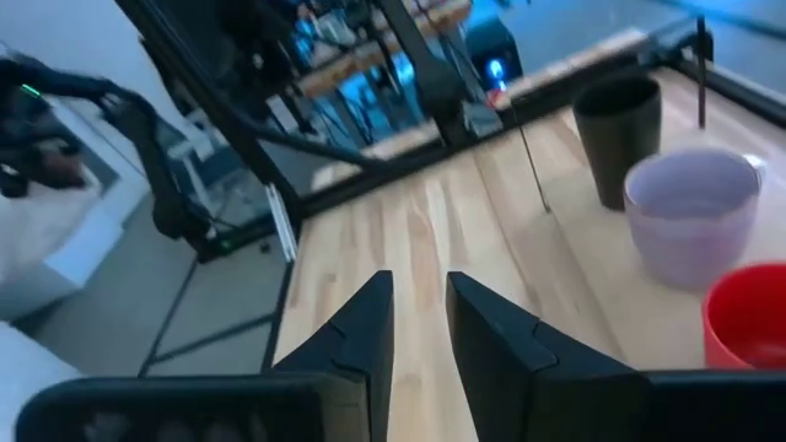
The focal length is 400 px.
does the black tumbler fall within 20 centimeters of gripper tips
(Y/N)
N
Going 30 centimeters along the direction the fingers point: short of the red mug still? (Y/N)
N
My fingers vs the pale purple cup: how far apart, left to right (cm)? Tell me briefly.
25.6 centimeters right, roughly.
